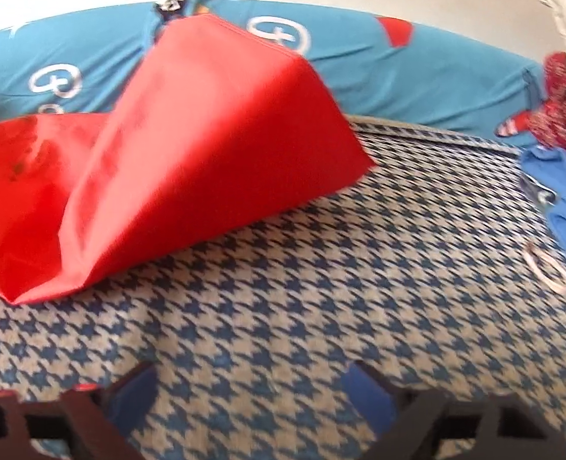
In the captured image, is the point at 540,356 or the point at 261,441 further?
the point at 540,356

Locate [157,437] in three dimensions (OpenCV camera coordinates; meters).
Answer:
(-0.068, 0.113, 0.178)

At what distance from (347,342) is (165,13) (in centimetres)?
46.3

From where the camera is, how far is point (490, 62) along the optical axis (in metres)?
0.519

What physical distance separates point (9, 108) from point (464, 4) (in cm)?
75.2

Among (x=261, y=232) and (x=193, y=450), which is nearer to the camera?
(x=193, y=450)

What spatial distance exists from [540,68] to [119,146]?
2.279ft

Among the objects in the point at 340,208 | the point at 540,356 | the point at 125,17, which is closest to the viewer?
the point at 540,356

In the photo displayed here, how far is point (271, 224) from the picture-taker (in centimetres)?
33.8

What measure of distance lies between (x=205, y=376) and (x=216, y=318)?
46mm

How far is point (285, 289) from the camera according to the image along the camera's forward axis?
28.3cm

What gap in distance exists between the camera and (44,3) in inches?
17.51

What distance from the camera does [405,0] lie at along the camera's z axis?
0.522 metres

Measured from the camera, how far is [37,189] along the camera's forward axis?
0.299m

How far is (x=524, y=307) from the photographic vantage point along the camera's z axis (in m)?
0.290

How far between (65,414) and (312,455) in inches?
6.06

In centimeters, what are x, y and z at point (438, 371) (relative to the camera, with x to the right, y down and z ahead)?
(10.9, 9.4, 23.4)

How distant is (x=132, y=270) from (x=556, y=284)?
394mm

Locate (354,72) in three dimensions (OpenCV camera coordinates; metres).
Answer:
(0.103, -0.226, 0.503)

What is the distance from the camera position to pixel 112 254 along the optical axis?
225 mm

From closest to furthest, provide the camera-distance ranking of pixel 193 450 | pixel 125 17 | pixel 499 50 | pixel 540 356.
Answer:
pixel 193 450 < pixel 540 356 < pixel 125 17 < pixel 499 50

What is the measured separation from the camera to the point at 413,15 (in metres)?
0.535
